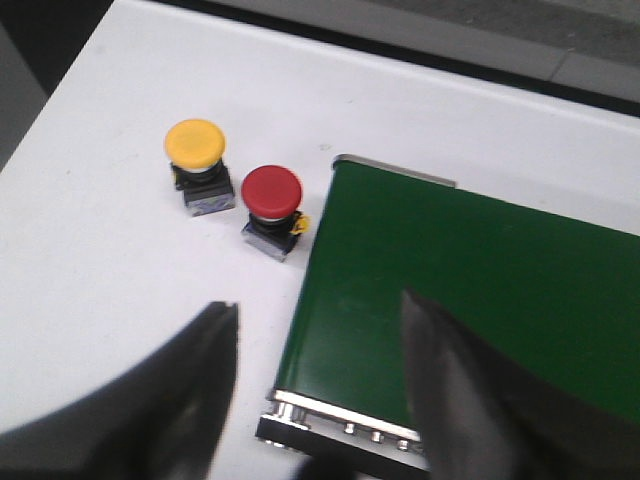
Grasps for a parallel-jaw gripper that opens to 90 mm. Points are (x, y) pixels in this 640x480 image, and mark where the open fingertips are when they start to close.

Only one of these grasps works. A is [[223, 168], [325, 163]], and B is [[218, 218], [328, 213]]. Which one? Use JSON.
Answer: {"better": "B", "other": "misses"}

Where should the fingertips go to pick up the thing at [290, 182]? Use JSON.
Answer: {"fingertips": [[228, 214], [317, 210]]}

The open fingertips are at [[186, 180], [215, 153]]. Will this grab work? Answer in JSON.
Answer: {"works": false, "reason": "too_narrow"}

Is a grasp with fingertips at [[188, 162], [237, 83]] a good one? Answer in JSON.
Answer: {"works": false, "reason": "finger_hits_object"}

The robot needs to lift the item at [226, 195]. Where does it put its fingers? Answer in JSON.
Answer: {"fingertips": [[155, 178], [243, 156]]}

